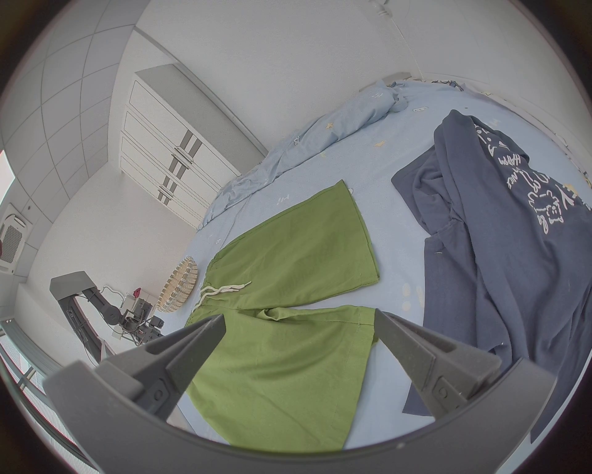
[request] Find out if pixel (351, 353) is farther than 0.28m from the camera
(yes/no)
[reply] no
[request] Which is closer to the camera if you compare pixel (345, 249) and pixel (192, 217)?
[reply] pixel (345, 249)
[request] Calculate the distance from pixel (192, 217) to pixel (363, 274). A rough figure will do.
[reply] about 2.56m
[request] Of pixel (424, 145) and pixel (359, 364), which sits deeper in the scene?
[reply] pixel (424, 145)
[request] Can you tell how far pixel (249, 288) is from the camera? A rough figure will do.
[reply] about 0.33m
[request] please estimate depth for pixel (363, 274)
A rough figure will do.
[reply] about 0.20m
